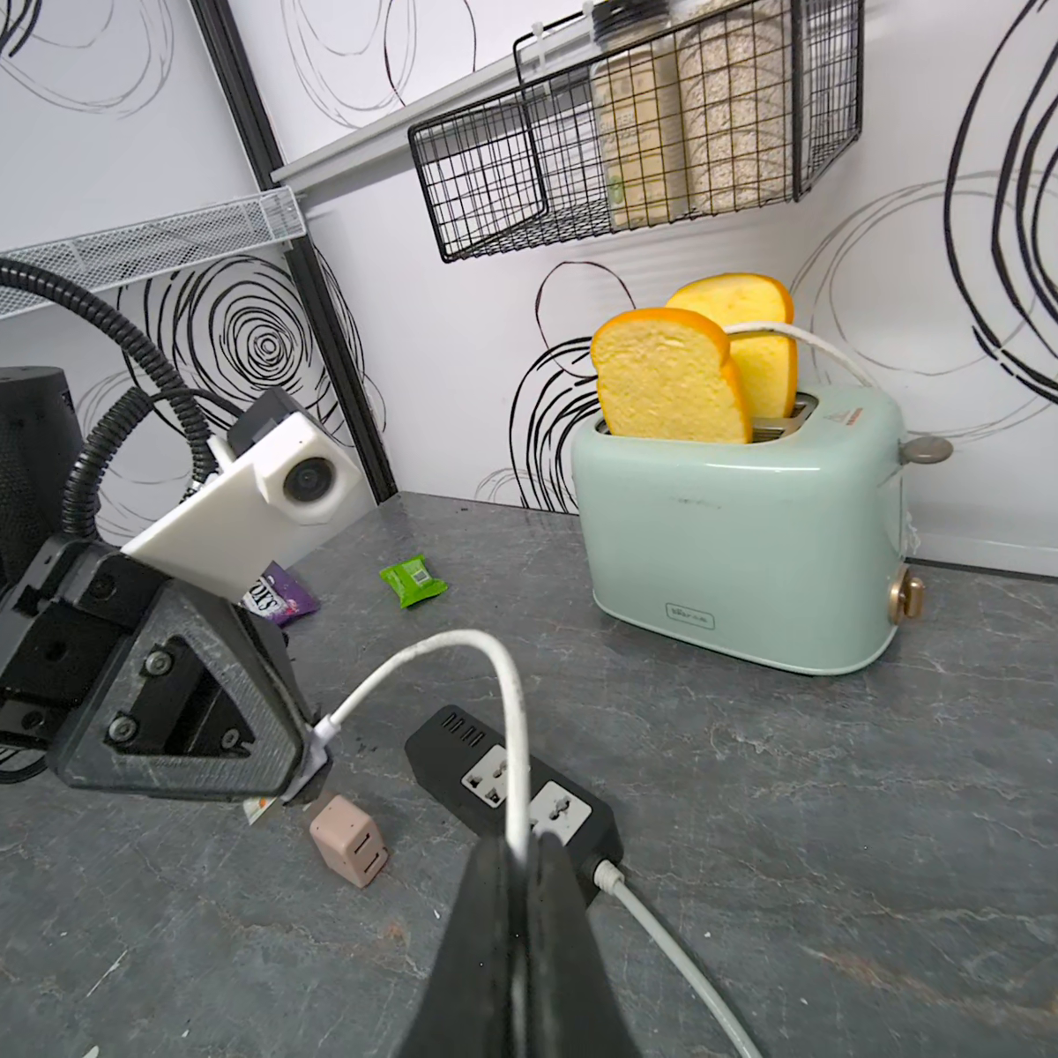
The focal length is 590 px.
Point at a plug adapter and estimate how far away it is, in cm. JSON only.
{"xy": [458, 762], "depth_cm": 39.3}
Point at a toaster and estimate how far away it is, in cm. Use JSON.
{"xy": [741, 541], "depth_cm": 38.3}
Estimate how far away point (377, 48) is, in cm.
60.5
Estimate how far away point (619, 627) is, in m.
0.52
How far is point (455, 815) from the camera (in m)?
0.40
